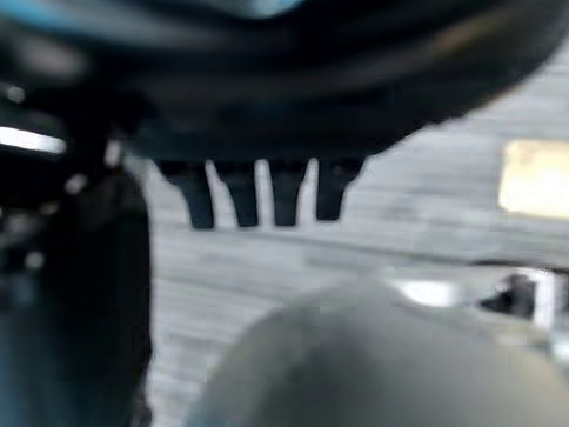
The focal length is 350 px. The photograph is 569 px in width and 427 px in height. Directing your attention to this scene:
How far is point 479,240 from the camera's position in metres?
0.551

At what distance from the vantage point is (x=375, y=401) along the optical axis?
158 millimetres

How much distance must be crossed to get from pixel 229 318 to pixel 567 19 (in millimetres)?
654

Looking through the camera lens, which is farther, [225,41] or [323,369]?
[323,369]

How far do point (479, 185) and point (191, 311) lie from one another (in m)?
0.555

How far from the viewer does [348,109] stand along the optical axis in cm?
7.1

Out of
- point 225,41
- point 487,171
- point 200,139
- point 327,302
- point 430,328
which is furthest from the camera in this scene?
point 487,171

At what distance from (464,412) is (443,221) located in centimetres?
46.1

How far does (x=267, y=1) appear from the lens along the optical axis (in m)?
0.049

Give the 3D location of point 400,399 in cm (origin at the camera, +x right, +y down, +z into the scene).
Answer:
(5.2, 8.4, 15.7)

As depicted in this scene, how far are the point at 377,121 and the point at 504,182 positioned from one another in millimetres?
575

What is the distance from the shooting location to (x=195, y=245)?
0.700 metres

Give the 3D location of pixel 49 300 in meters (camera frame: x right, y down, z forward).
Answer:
(-0.044, 0.016, 0.065)

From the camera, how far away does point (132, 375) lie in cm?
9.3

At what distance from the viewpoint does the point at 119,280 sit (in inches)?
3.16

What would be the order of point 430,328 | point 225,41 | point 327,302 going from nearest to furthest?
1. point 225,41
2. point 327,302
3. point 430,328

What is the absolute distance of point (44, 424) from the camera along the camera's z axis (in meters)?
0.075

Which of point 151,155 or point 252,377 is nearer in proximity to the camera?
point 151,155

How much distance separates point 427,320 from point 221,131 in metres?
0.173

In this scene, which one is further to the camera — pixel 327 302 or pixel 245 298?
pixel 245 298

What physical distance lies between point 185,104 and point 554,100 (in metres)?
0.662

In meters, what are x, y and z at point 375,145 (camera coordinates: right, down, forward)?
(0.022, -0.016, 0.086)

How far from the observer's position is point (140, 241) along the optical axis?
0.086 m
